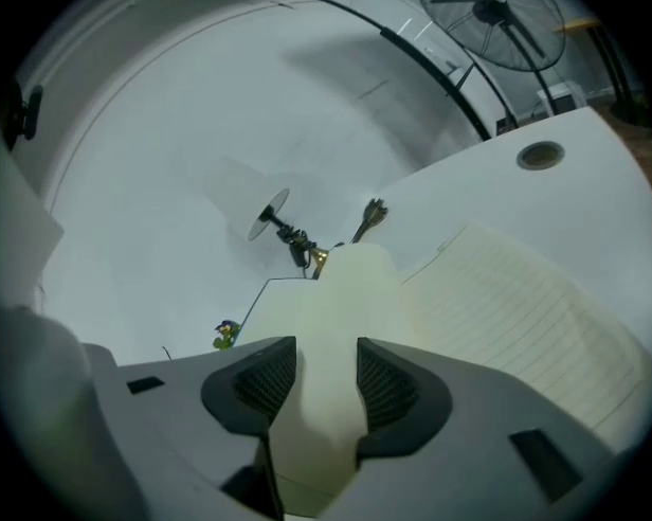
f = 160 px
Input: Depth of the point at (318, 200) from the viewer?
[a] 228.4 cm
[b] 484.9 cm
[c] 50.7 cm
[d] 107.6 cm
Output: [c]
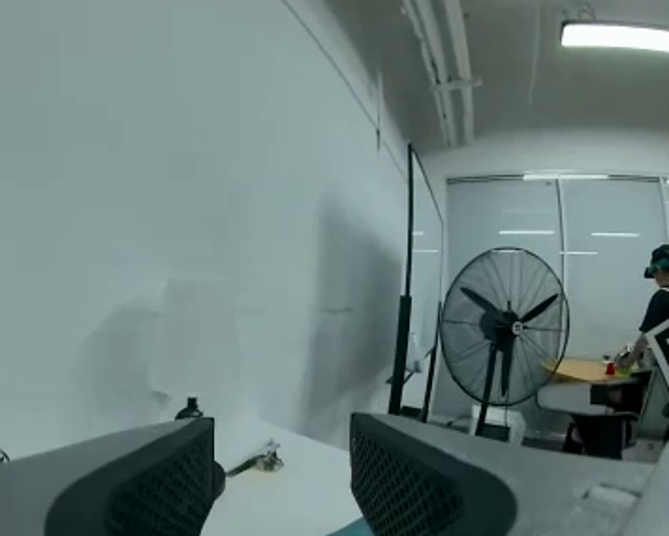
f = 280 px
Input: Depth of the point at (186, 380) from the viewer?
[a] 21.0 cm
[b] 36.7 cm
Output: [b]
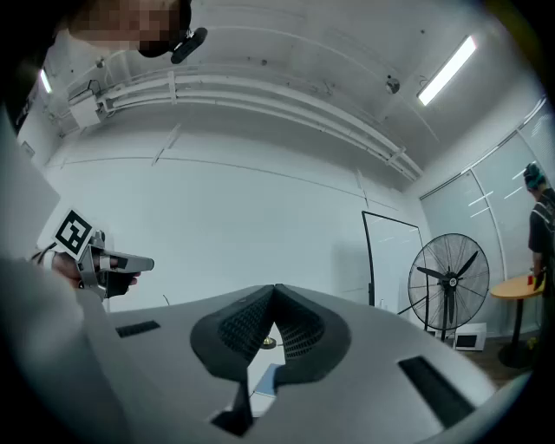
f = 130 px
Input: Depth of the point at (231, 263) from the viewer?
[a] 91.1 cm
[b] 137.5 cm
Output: [a]
